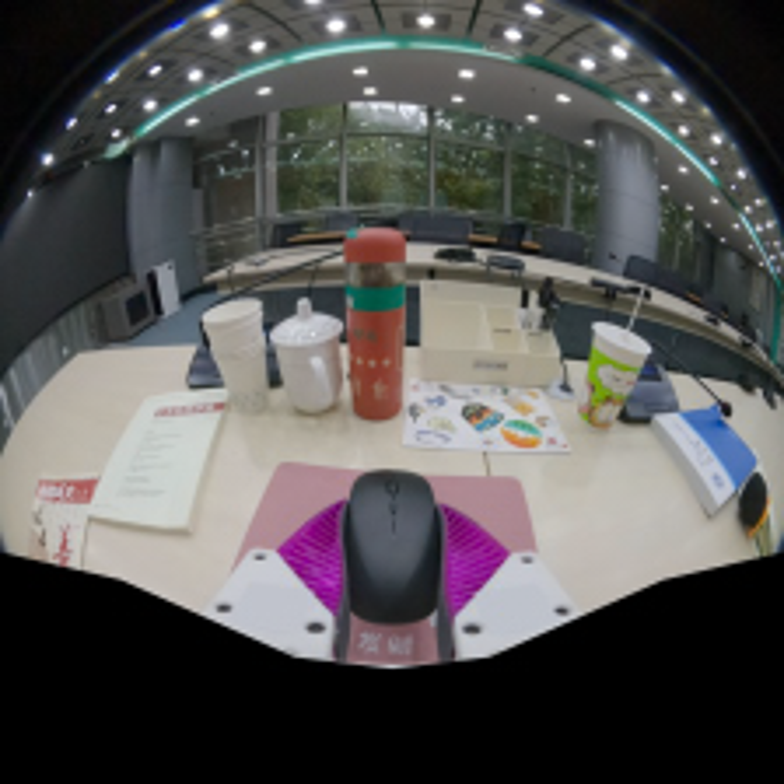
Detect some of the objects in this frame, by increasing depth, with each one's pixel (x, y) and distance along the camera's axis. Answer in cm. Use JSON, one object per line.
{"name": "white paper document", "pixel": [152, 477], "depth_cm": 26.4}
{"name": "red thermos bottle", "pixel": [372, 257], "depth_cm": 28.2}
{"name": "white paper cup", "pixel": [617, 355], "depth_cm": 28.9}
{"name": "white paper cup", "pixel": [236, 323], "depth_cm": 31.9}
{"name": "white lidded mug", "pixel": [306, 344], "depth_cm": 32.6}
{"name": "white paper cup", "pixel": [243, 372], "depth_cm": 36.0}
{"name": "sticker sheet", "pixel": [474, 418], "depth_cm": 38.7}
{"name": "beige storage box", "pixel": [474, 334], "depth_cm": 46.3}
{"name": "black microphone", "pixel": [610, 288], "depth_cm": 127.9}

